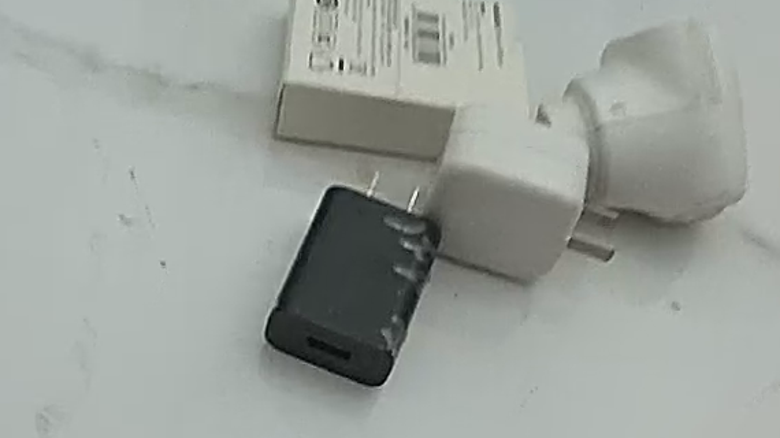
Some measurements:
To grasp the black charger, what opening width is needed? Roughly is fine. ~33 mm
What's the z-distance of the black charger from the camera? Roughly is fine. ~259 mm
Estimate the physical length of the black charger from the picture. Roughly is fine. ~48 mm
